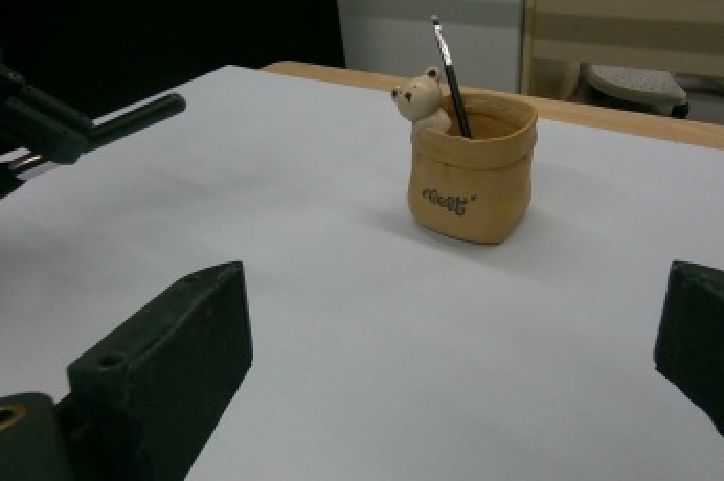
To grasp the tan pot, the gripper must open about 7.4 cm.
